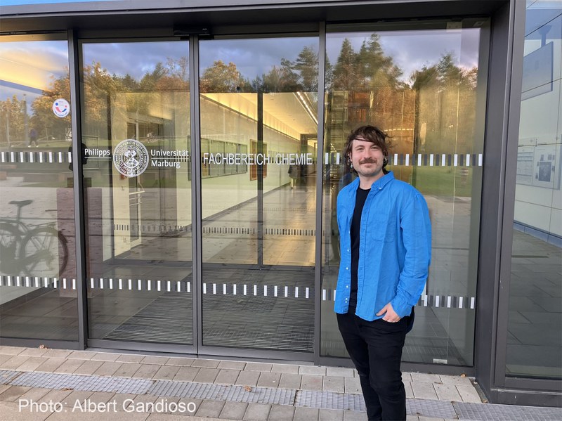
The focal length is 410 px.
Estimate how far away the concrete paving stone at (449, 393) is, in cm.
326.8
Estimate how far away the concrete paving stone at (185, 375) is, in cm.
355.9
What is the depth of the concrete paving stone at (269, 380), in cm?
346.1
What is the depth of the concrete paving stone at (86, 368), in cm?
365.4
